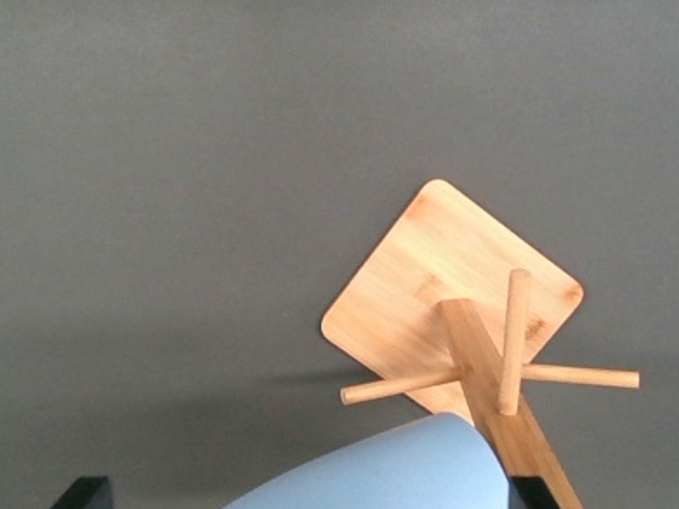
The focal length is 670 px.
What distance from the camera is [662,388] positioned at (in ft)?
1.87

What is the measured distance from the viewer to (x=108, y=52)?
528 mm

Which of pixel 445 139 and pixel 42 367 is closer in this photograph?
pixel 445 139

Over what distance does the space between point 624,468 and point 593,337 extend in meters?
0.12

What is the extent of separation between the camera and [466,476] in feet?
0.85

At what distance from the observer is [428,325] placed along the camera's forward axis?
1.838ft

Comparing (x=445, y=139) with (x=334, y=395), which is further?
(x=334, y=395)

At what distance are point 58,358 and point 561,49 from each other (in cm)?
48.7

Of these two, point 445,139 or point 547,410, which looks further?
point 547,410

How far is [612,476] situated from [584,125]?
307 millimetres

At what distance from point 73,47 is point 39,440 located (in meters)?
0.34

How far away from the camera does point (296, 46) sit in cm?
52.4

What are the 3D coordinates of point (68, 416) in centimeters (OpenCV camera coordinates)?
(-23.8, 14.2, 58.7)

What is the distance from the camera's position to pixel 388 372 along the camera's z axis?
0.56 m

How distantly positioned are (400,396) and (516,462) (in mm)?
276

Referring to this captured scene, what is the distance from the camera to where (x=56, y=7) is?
1.713 ft

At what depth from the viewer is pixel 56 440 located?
0.59 m

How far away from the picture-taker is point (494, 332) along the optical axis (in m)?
0.56

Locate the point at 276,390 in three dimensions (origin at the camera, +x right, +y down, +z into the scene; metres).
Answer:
(-0.054, 0.117, 0.578)

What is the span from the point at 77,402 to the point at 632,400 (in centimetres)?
48.2

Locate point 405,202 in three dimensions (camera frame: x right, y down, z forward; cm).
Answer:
(5.4, -4.2, 54.6)
